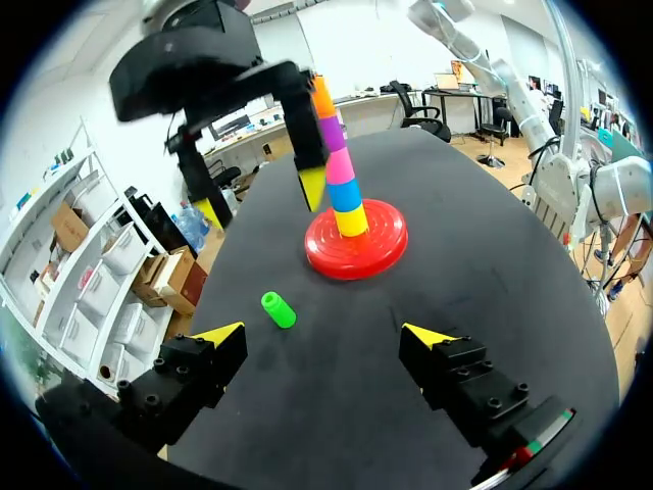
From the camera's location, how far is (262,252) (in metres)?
0.438

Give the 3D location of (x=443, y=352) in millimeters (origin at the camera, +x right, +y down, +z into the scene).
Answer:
(41, 39, 68)

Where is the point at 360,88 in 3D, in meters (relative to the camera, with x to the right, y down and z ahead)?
(0.350, -2.307, 2.413)

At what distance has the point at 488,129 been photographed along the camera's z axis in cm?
166.0

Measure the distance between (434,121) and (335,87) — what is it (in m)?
1.811

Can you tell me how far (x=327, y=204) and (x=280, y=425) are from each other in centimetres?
45.2

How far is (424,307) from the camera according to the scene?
0.250m

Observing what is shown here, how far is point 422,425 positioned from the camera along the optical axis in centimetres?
14.8

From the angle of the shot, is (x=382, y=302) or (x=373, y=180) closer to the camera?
(x=382, y=302)

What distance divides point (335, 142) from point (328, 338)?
0.806 feet

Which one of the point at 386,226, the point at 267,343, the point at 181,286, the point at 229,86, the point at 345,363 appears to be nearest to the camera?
the point at 229,86

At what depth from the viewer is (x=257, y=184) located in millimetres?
804

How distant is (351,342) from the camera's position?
9.68 inches

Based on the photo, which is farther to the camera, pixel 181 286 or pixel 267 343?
pixel 181 286

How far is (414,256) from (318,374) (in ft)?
0.710

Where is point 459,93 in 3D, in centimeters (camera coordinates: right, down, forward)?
(151.4, -192.4, 177.8)

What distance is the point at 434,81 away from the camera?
2264mm

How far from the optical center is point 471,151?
2187 mm

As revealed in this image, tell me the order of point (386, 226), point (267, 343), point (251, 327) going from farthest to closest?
1. point (386, 226)
2. point (251, 327)
3. point (267, 343)

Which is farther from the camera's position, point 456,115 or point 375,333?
point 456,115

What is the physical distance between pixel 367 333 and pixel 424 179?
0.404 m

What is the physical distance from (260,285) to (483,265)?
367 mm

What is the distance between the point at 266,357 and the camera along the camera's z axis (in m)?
0.256
